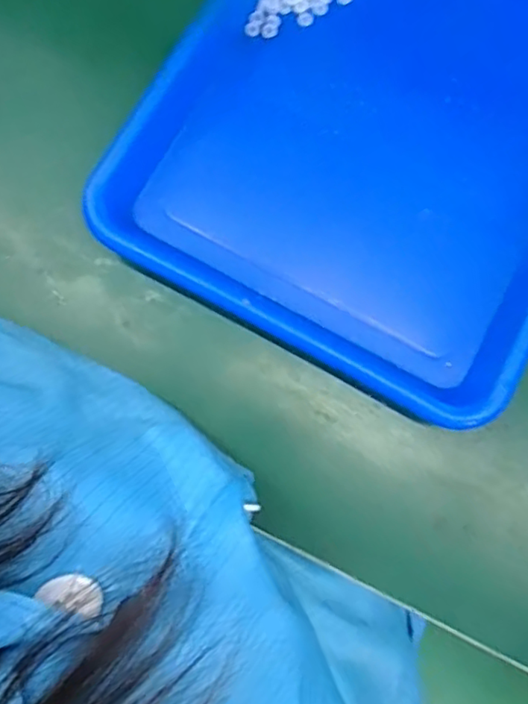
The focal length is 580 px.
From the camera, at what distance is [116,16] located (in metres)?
0.37

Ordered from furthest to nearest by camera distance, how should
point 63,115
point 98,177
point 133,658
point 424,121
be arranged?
point 63,115
point 424,121
point 98,177
point 133,658

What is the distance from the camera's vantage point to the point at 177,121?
324mm

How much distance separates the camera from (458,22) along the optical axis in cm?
34.2

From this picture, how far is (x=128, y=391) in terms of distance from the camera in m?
0.29

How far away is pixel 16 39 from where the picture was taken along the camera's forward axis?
36.9cm

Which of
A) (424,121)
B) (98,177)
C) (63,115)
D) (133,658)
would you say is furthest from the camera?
(63,115)

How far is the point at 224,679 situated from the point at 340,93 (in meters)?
0.31

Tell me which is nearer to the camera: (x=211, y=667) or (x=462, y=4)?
(x=211, y=667)

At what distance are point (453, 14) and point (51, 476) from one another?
1.140ft

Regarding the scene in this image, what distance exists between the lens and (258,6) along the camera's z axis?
33.5 cm

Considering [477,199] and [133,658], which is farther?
[477,199]

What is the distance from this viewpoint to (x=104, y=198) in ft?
1.03

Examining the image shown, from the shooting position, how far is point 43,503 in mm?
198

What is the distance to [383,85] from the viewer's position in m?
0.34

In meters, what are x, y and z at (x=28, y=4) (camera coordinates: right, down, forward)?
(-0.152, -0.227, 0.366)

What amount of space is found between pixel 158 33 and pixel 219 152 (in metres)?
0.12

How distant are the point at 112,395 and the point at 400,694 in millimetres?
257

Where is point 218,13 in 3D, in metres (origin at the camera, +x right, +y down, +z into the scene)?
(-0.026, -0.200, 0.326)

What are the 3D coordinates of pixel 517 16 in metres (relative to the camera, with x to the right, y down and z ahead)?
(0.160, -0.213, 0.339)

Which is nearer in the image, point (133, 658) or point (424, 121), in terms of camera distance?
point (133, 658)

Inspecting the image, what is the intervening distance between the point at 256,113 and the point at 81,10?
5.65 inches

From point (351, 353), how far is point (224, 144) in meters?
0.14
